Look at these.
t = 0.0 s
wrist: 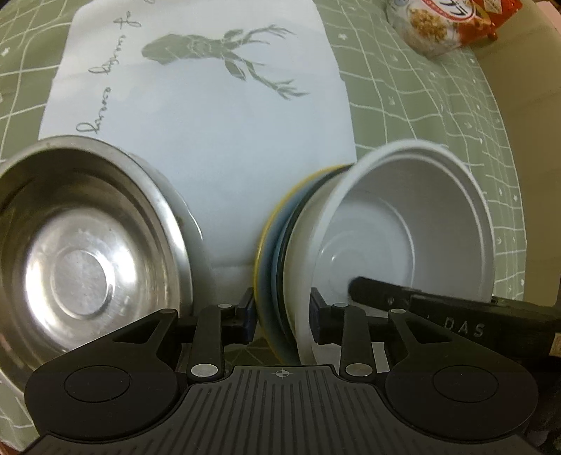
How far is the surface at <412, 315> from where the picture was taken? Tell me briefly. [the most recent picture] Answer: The surface at <412, 315> sits about 8.6 cm away.
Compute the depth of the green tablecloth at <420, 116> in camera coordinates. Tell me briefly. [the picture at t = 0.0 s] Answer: The camera is 28.2 cm from the green tablecloth at <420, 116>.
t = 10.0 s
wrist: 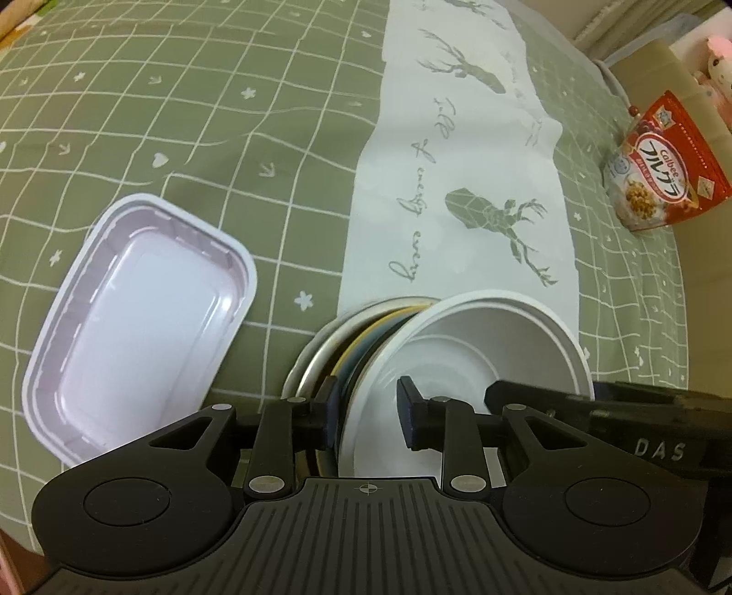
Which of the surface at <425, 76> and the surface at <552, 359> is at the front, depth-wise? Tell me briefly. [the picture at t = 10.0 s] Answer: The surface at <552, 359> sits closer.
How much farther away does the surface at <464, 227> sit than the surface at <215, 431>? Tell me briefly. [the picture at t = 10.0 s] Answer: It's 23.9 cm deeper.
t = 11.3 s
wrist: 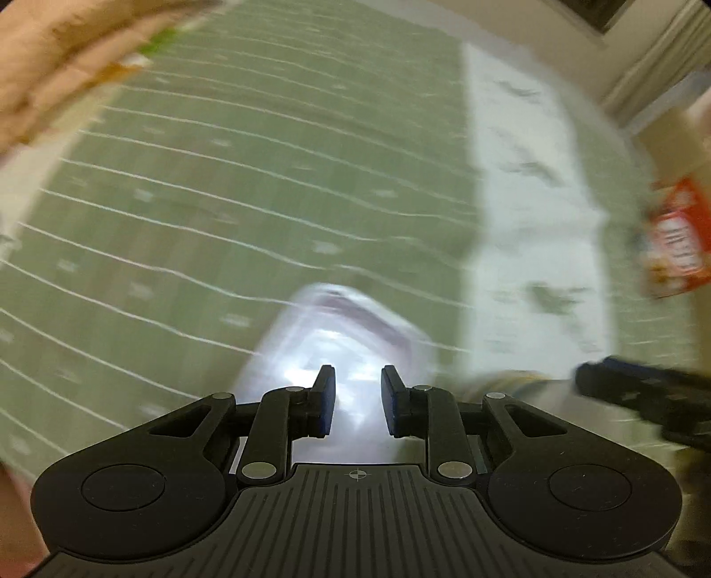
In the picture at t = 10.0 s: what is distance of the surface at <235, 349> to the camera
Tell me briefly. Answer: It's roughly 21.6 cm from the lens.
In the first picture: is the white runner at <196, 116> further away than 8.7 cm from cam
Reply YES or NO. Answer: YES
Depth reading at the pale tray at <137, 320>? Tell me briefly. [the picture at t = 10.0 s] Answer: Estimated at 19.2 cm.
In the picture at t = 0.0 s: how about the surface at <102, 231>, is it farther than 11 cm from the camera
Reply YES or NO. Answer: YES
